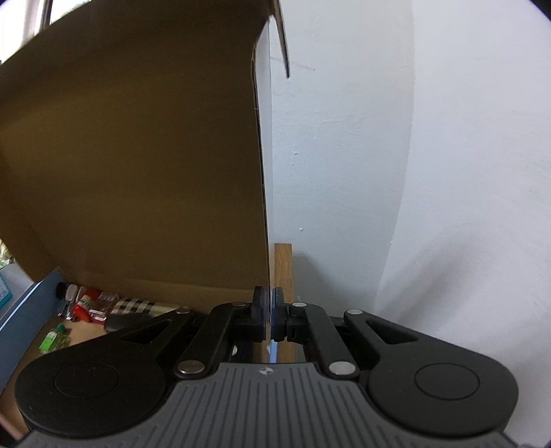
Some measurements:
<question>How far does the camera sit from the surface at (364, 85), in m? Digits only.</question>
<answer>0.309</answer>
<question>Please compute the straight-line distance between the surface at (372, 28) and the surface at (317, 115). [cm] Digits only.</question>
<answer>16.2</answer>
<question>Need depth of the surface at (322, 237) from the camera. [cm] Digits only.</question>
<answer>42.0</answer>
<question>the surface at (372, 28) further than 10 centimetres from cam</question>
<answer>Yes</answer>
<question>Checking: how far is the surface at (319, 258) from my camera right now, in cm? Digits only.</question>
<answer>43.7</answer>
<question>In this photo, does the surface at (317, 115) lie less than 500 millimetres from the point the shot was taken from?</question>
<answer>Yes</answer>
